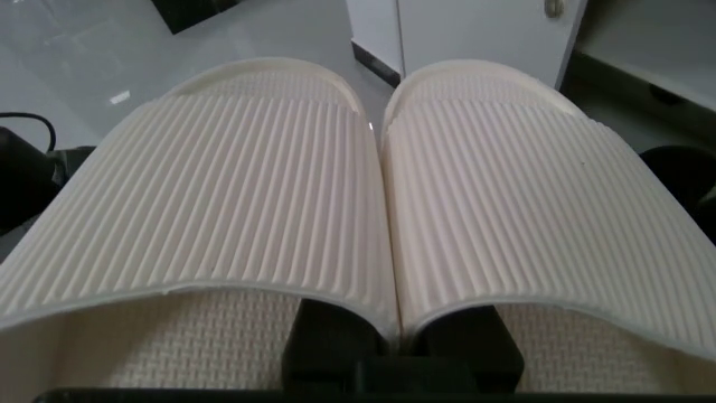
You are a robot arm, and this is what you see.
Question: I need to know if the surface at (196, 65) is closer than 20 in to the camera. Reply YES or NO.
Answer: NO

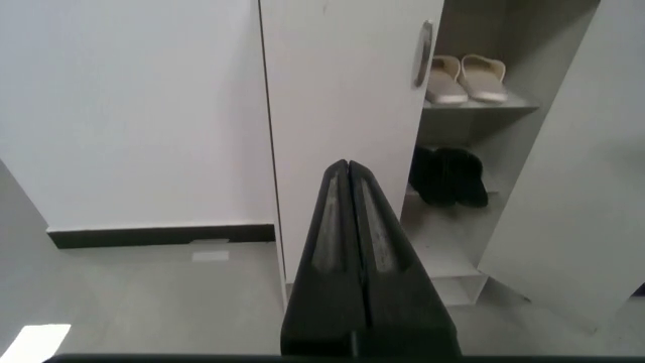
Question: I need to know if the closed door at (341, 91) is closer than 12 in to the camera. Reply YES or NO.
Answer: NO

